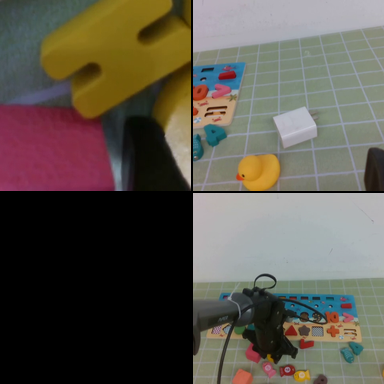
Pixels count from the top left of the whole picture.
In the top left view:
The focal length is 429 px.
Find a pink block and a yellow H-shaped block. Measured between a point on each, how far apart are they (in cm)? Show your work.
Pink block: at (32, 157), depth ≈ 9.7 cm
Yellow H-shaped block: at (121, 46), depth ≈ 10.2 cm
Offset across the image ≈ 3.3 cm
Depth offset = 10.2 − 9.7 = 0.5 cm
Straight-line distance = √(offset across the image² + depth offset²) = √(3.3² + 0.5²) = 3.3 cm
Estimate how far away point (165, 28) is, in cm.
10.4
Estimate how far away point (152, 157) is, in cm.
9.1
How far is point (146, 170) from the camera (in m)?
0.086
